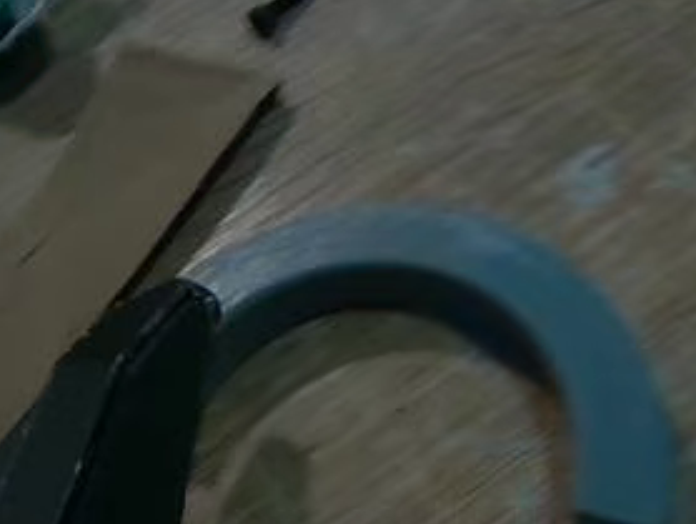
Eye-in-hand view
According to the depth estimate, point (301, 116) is 15 cm from the camera.
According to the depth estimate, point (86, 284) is 14 cm from the camera.
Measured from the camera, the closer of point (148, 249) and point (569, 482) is point (569, 482).
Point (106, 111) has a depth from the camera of 16 cm.
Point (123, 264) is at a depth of 14 cm.
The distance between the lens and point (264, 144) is 15 cm.
